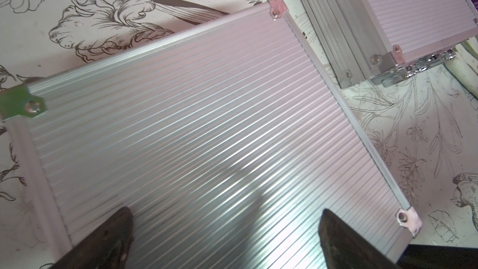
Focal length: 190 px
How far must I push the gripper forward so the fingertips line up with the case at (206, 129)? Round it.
4 centimeters
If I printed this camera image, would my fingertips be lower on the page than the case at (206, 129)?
yes
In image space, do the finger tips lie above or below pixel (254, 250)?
above
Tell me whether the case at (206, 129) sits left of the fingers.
yes
